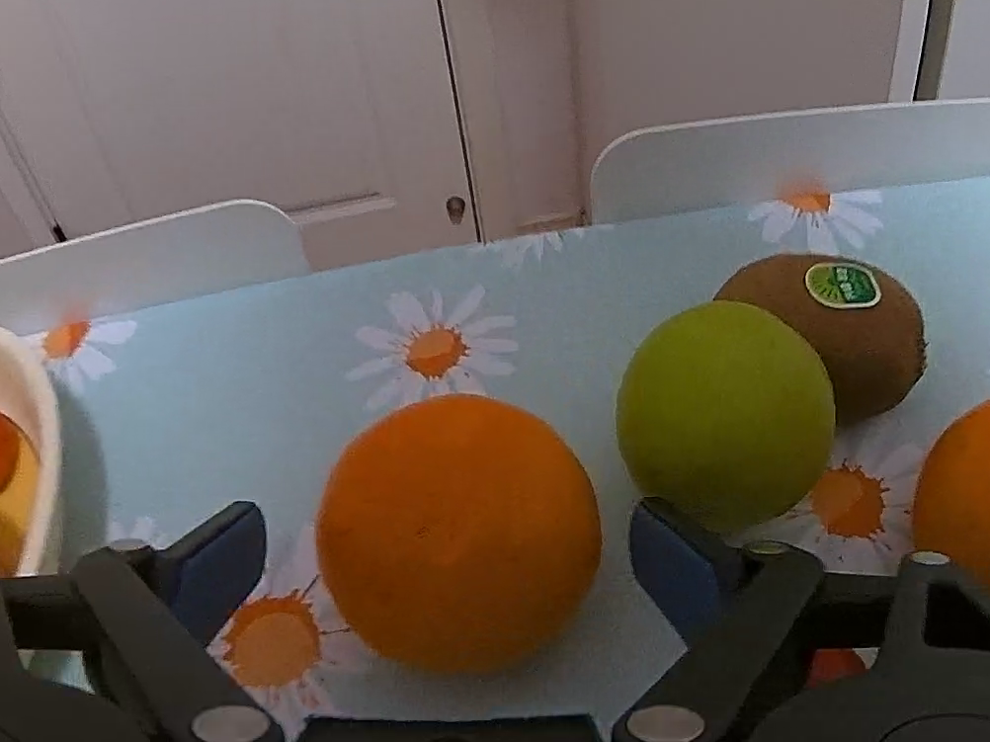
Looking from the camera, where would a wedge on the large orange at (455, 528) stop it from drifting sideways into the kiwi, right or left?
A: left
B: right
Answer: B
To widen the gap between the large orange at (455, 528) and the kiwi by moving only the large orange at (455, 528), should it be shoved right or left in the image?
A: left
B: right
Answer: A
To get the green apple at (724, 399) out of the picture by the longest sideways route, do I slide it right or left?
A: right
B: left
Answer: B
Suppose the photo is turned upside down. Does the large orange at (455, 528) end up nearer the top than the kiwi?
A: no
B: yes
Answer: B
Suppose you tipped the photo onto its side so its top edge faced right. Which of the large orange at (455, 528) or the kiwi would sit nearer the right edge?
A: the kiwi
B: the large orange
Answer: A
